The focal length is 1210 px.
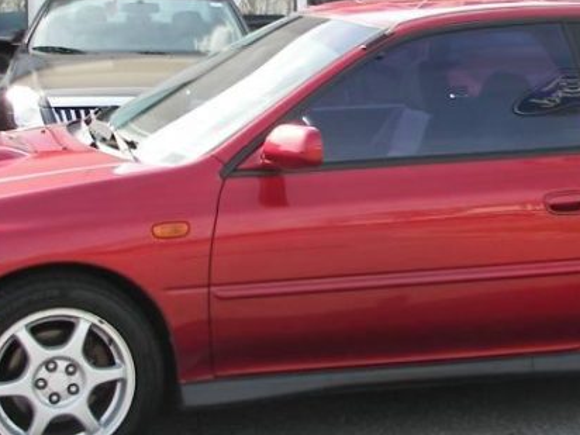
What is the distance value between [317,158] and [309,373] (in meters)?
0.73

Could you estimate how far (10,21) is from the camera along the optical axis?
1250 cm

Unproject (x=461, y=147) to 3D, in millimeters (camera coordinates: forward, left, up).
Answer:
(4138, -589, 241)

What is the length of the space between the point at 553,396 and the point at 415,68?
144 centimetres

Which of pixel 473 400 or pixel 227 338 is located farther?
pixel 473 400

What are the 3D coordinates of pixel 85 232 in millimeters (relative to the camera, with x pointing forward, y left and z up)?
(3773, 625, -44)

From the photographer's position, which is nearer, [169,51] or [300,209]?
[300,209]

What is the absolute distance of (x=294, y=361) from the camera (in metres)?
4.03

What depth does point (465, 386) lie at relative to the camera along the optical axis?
14.9ft

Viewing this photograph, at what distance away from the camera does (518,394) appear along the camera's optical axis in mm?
4730

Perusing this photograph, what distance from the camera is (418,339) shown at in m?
4.08

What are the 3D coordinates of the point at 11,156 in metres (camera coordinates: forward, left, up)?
(4.33, 0.98, 0.22)

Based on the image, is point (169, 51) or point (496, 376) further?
point (169, 51)

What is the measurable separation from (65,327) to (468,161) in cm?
142

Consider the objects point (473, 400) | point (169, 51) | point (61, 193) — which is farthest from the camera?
point (169, 51)

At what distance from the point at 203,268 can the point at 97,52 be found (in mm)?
4715

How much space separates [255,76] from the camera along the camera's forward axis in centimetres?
441

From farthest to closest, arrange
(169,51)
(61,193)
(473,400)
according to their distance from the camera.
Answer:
(169,51) → (473,400) → (61,193)

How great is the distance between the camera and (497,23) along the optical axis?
4.31m

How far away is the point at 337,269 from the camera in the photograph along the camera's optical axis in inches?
155

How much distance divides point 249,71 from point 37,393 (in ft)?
4.64

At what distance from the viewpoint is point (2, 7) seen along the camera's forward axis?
12496 millimetres

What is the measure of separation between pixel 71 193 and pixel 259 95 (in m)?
0.77
